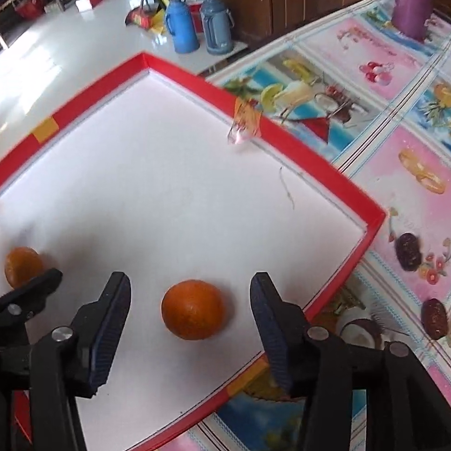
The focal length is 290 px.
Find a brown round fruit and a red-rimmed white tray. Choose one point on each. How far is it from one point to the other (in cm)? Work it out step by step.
Brown round fruit: pixel (194, 304), depth ~ 14.0 cm
Red-rimmed white tray: pixel (132, 180), depth ~ 21.8 cm
Difference across the image ~ 8.3 cm
Depth difference = 21.8 - 14.0 = 7.8 cm
Total distance = sqrt(difference across the image**2 + depth difference**2) = sqrt(8.3**2 + 7.8**2) = 11.4 cm
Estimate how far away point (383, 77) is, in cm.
24.6
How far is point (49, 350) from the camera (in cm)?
6.7
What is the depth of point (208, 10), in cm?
127.1
